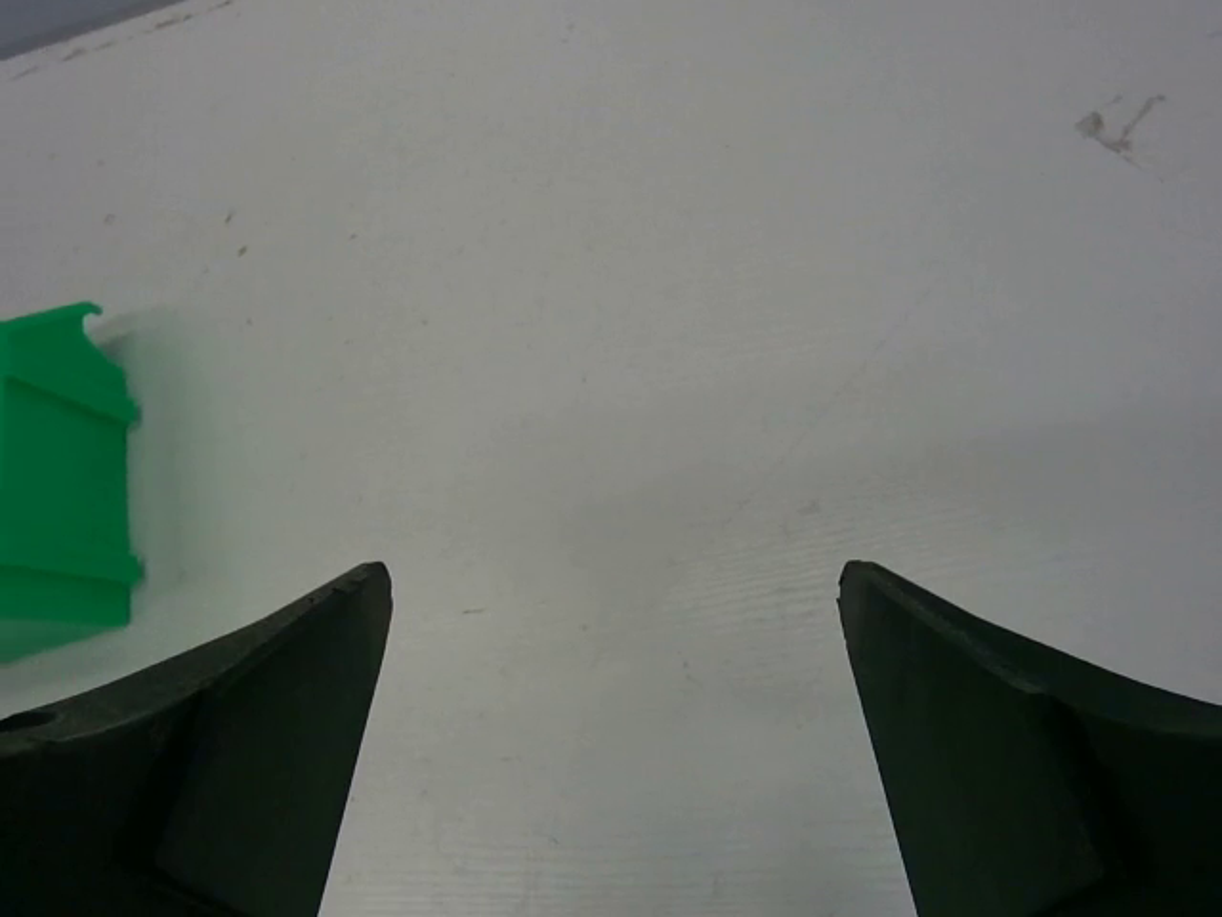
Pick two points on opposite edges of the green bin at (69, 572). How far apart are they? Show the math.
Physical span ≈ 16.1 cm
Edge pixels: (70, 306), (70, 640)
Apparent span = 640 − 306 = 334 px
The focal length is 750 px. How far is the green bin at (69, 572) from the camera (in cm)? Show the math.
Distance = focal length × physical span / apparent span = 750 × 16.1 / 334 = 36.2 cm
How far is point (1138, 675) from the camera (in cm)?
24.9
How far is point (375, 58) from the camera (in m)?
0.413
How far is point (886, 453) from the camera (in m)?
0.290
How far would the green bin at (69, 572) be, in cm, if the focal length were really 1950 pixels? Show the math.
Distance = focal length × physical span / apparent span = 1950 × 16.1 / 334 = 94.0 cm
